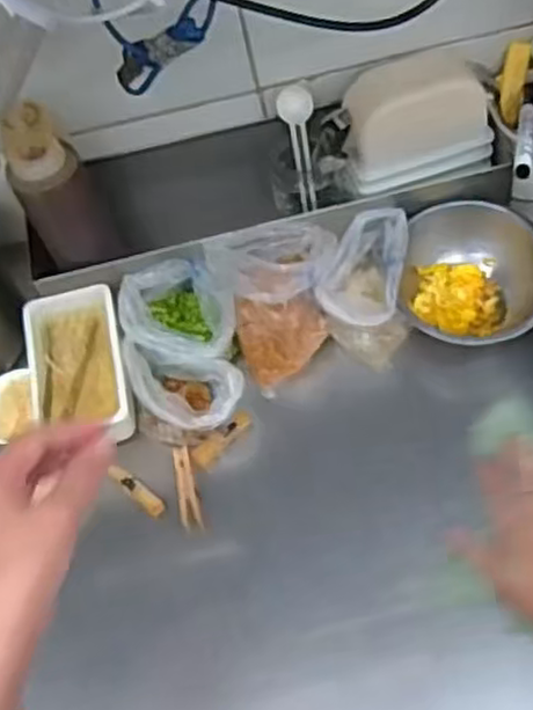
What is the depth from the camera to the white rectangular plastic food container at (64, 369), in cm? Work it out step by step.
Edges: (87, 287), (118, 442)
Real size across the view: about 13.4 cm
Size in pixels = sqrt((118 - 87)^2 + (442 - 287)^2) = 158 px
Focal length: about 790 px
Depth = focal length * real size / size in pixels = 790 * 13.4 / 158 = 67.0 cm
